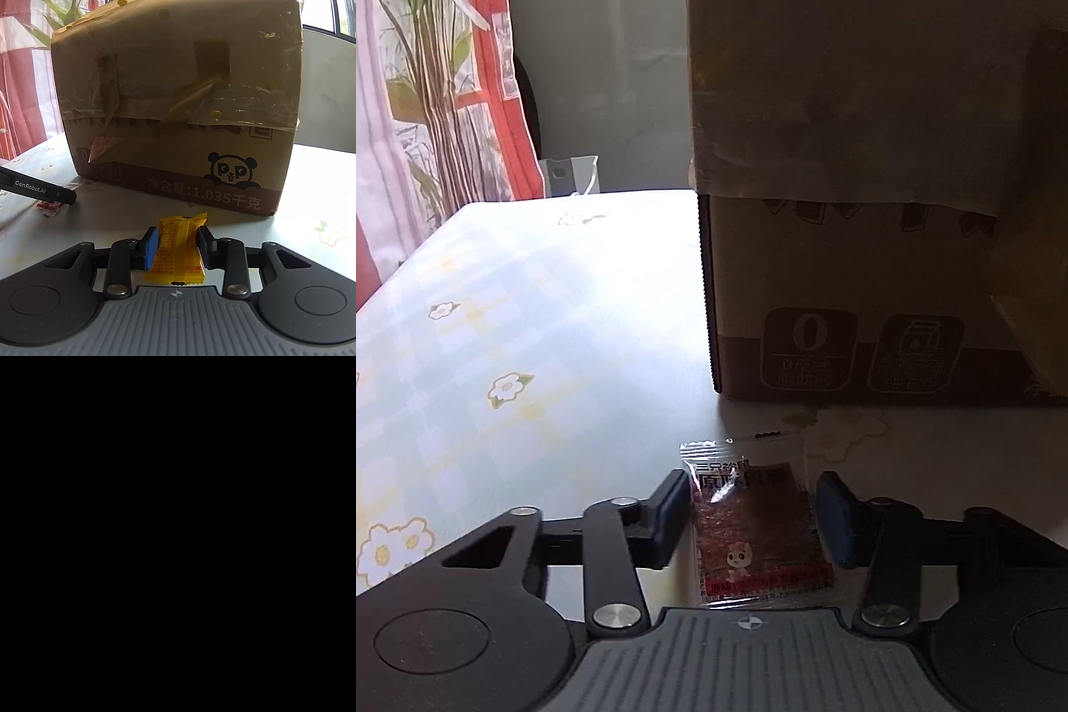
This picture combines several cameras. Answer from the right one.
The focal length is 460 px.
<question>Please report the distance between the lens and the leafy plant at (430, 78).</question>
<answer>378 mm.</answer>
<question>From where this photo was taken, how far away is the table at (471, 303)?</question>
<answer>280 mm.</answer>
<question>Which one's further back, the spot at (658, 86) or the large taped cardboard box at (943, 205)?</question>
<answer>The spot at (658, 86).</answer>
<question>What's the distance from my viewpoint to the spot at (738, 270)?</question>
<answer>155 mm.</answer>
